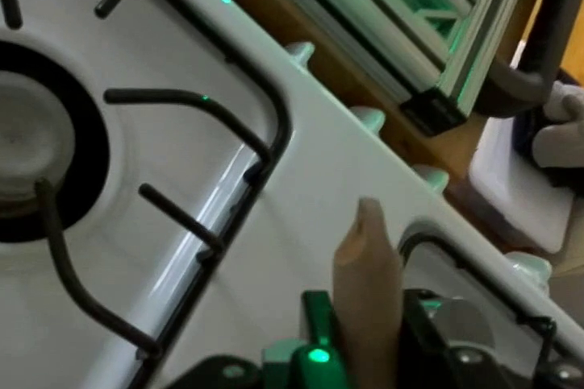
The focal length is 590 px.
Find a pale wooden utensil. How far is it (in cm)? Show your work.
Position in the image: (369, 276)
Edges: (338, 318), (400, 318)
Size in pixels = 400 − 338 = 62 px
Physical size ≈ 1.6 cm
Depth = focal length × physical size ÷ size in pixels = 590 × 1.6 ÷ 62 = 15.2 cm
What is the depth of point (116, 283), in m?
0.30
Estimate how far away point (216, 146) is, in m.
0.34
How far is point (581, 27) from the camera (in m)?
2.15
